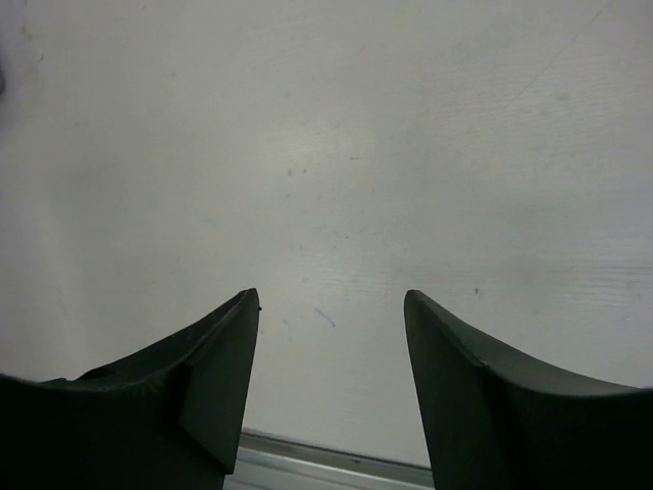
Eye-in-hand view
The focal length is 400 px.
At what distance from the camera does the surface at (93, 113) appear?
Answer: 442 mm.
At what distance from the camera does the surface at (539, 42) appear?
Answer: 259 mm.
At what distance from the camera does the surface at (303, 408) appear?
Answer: 398 mm.
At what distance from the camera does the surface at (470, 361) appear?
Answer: 84 mm.
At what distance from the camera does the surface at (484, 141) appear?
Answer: 284 mm.
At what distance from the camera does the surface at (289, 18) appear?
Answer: 327 mm.
